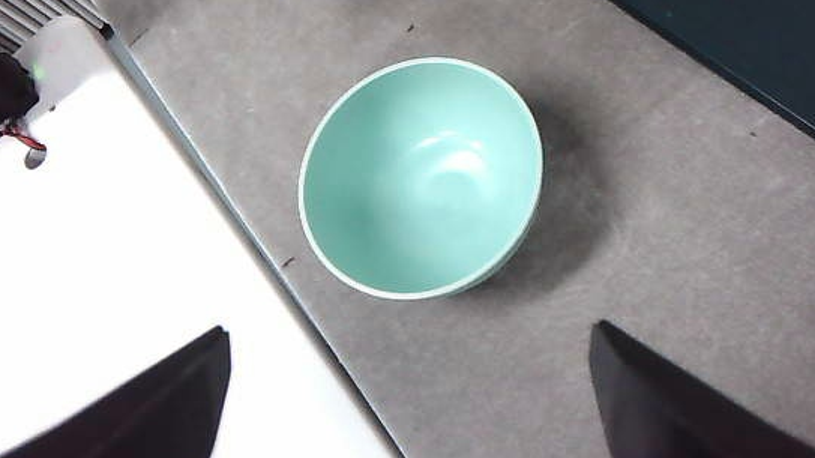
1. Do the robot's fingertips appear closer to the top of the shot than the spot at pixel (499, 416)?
yes
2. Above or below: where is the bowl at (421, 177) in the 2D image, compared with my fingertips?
above
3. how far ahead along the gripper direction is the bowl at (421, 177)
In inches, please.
9.6
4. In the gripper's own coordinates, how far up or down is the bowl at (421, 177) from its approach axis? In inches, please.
down by 2.4
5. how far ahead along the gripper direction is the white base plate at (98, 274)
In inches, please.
10.8
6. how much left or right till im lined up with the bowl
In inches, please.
right by 0.2
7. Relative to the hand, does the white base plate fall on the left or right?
left
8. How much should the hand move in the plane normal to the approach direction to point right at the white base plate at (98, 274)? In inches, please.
left by 7.7, down by 5.4
